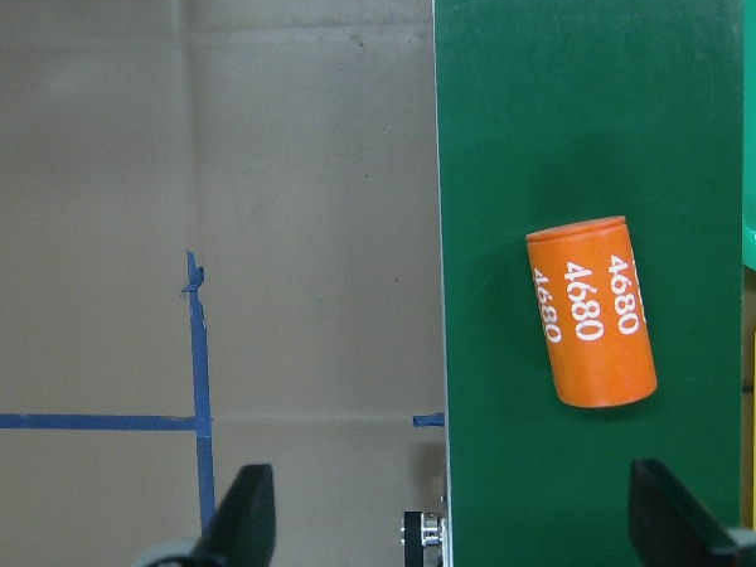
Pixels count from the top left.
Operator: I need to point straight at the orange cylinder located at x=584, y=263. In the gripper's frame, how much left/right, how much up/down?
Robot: Right by 6.8 cm; up by 4.9 cm
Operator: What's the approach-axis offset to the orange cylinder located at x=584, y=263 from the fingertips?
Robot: Around 10.8 cm
